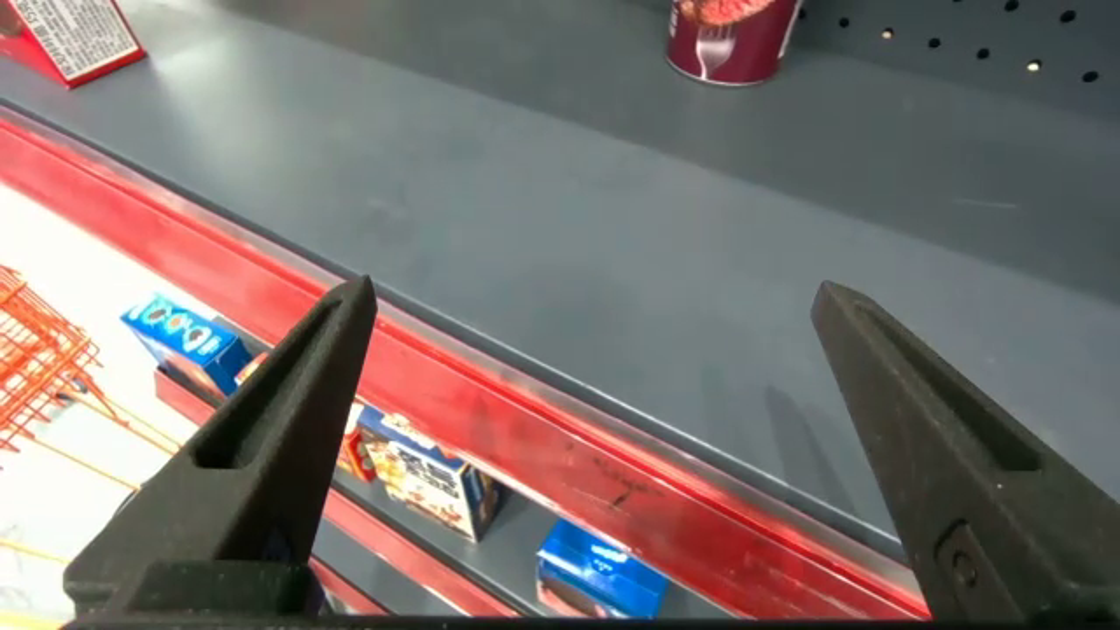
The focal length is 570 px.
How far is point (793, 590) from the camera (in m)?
0.156
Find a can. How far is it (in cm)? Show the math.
Position in the image: (728, 34)
Edge pixels: (669, 42), (786, 42)
Size in pixels = 786 − 669 = 117 px
True size ≈ 6.4 cm
Distance from the camera = focal length × true size ÷ size in pixels = 570 × 6.4 ÷ 117 = 31.2 cm
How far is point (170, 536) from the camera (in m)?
0.065
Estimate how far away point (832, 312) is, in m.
0.117
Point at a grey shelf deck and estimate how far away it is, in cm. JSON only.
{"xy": [608, 210], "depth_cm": 23.9}
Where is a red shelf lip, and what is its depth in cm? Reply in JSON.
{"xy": [744, 550], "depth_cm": 15.9}
